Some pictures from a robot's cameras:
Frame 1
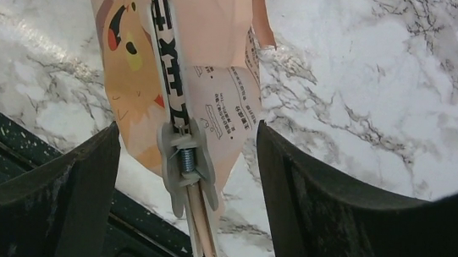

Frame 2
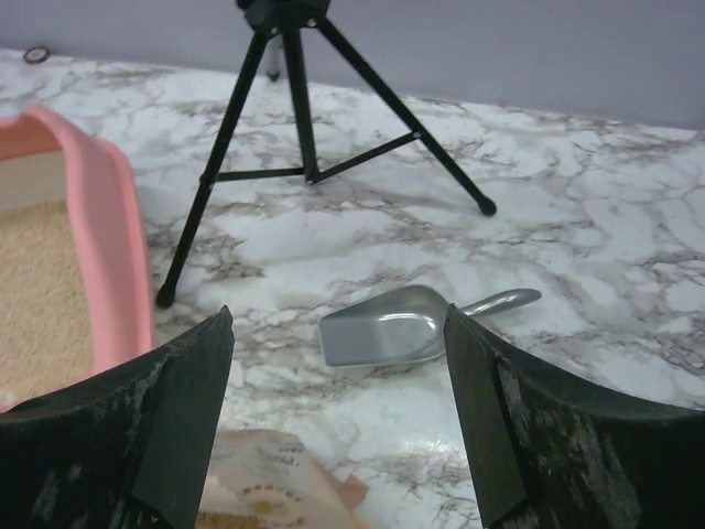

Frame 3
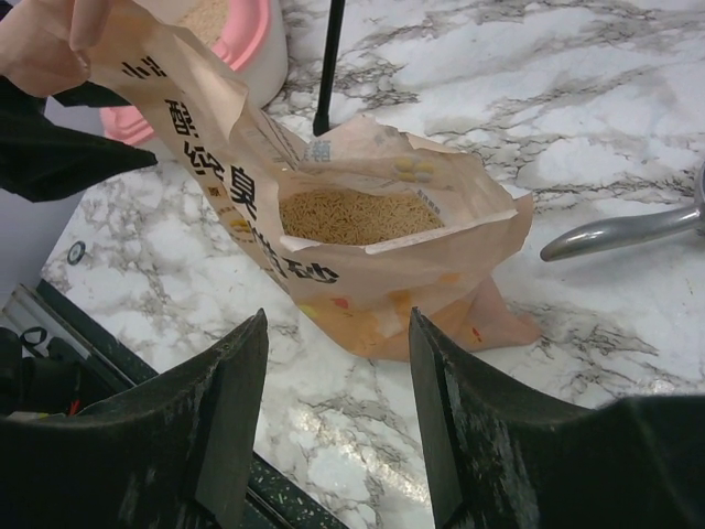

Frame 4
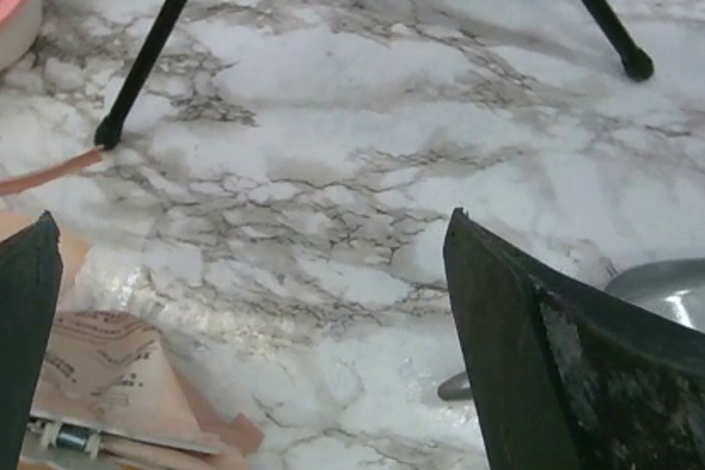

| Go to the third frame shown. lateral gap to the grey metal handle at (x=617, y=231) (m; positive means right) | 0.171 |
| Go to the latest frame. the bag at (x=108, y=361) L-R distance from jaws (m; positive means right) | -0.084 |
